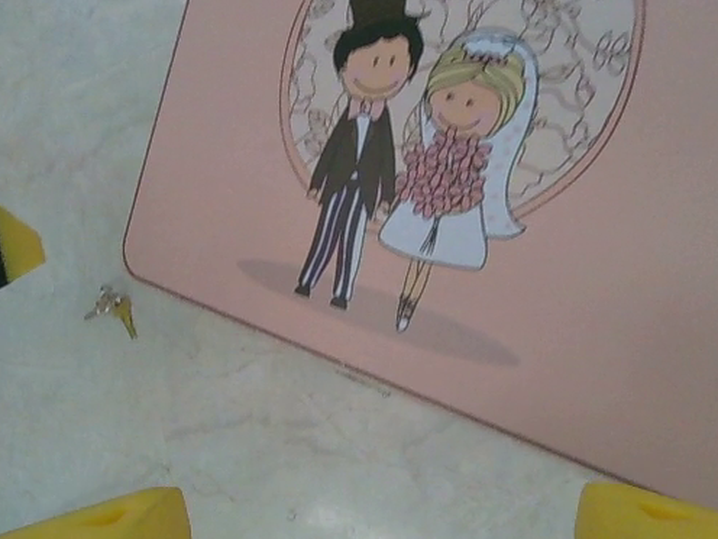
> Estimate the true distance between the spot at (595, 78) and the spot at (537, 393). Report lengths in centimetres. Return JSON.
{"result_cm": 8.6}
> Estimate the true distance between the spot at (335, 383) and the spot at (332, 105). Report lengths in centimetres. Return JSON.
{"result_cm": 14.0}
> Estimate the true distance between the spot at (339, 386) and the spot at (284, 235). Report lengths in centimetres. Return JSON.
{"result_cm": 10.7}
